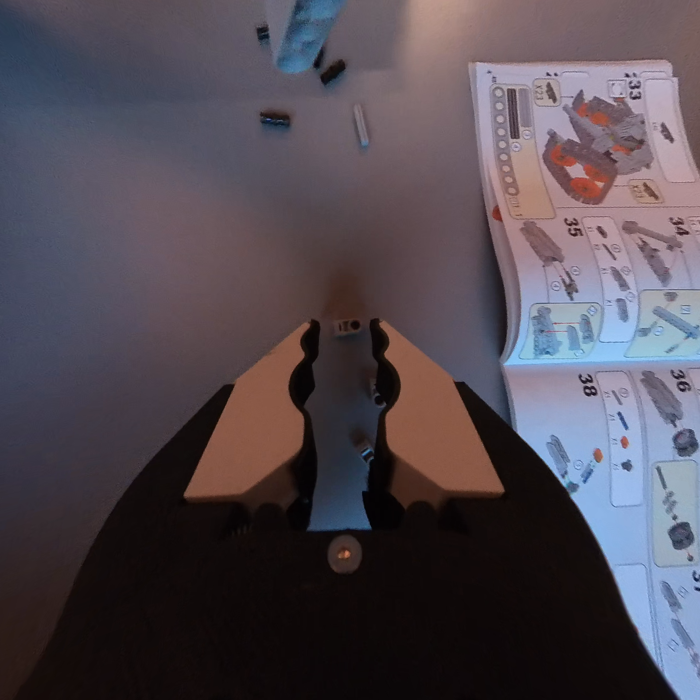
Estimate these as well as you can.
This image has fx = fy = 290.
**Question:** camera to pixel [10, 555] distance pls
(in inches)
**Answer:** 5.6in

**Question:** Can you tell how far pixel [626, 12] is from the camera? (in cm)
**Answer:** 18.7cm

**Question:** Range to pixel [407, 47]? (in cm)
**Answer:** 17.8cm

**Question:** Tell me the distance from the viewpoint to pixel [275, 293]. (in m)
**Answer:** 0.161m

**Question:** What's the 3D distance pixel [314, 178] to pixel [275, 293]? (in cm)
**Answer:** 7.1cm

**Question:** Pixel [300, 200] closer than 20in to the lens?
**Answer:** Yes

